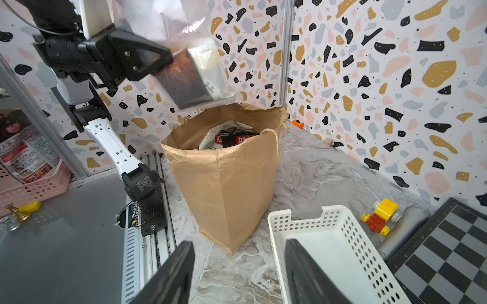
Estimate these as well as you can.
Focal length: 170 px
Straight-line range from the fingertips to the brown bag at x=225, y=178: 23 centimeters.
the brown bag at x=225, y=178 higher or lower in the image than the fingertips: Higher.
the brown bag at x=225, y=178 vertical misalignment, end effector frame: Down by 10 centimeters.
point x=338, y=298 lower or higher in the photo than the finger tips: Lower.
